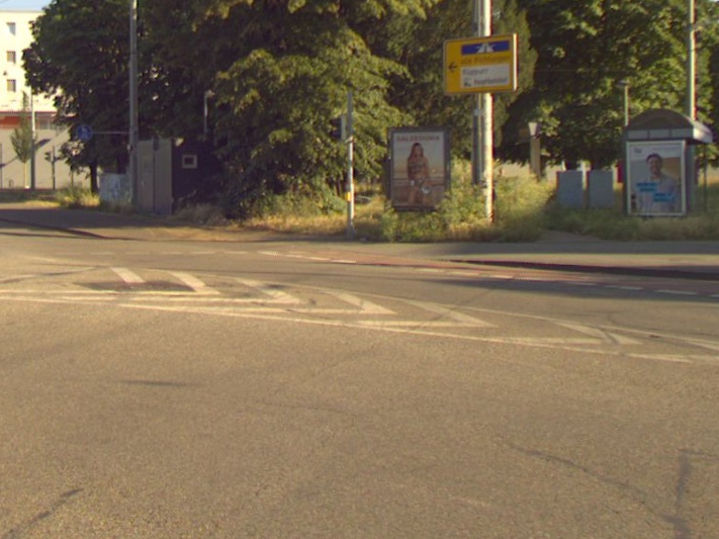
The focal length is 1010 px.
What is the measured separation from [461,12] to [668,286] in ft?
58.5

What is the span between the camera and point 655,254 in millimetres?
20998

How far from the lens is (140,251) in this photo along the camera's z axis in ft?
72.1

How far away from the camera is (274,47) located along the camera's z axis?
29.5 m

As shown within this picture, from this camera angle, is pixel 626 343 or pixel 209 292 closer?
pixel 626 343

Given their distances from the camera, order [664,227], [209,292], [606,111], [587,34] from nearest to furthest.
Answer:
1. [209,292]
2. [664,227]
3. [587,34]
4. [606,111]

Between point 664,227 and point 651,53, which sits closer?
point 664,227

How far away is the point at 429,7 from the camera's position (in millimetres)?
33145

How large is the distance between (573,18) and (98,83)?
2309 centimetres

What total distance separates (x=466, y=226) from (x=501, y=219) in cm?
100

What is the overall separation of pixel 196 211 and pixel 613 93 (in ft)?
69.2

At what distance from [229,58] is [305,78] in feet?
7.35

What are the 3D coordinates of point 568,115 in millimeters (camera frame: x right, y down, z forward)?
(8491, -6347, 45184)

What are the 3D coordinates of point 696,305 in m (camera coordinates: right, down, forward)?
(3.71, 0.35, 12.89)

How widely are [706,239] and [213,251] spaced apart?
1029 cm

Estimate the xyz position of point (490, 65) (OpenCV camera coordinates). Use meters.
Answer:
(2.86, -4.48, 23.69)

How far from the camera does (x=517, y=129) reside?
4476 cm

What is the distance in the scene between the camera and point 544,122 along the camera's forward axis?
44163 millimetres

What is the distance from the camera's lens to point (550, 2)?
41.8 metres

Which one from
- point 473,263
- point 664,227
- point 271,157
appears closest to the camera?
point 473,263

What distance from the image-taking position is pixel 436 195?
2459cm

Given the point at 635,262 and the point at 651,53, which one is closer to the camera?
the point at 635,262

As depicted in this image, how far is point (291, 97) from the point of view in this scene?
1099 inches
